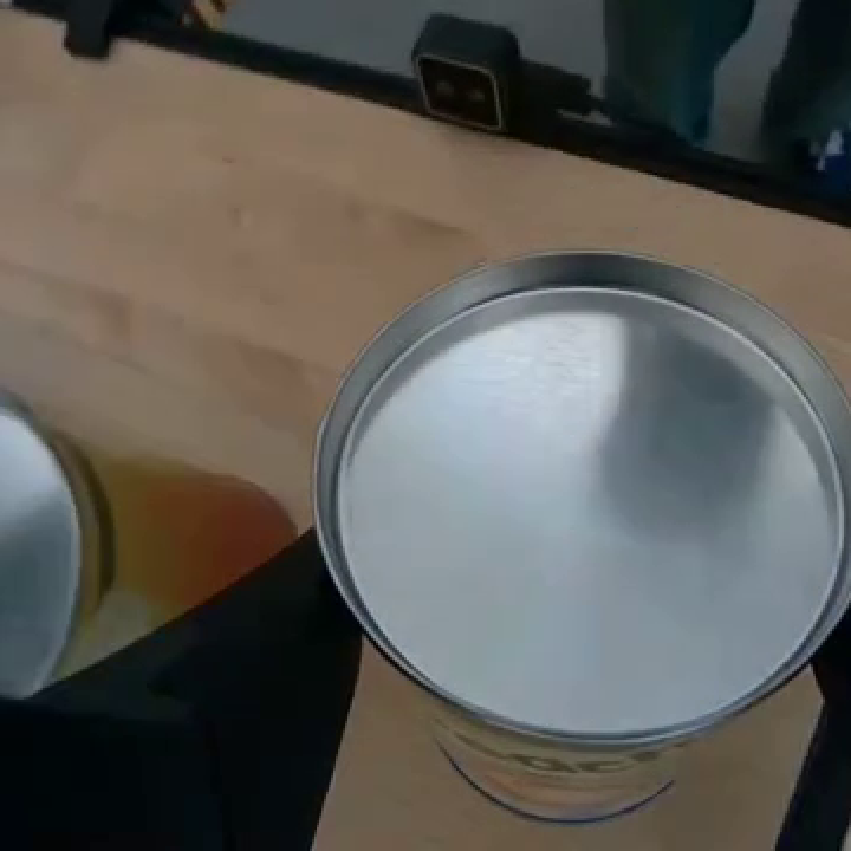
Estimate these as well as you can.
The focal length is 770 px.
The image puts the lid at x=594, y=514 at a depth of 0.097 meters.
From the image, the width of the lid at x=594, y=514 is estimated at 0.067 meters.
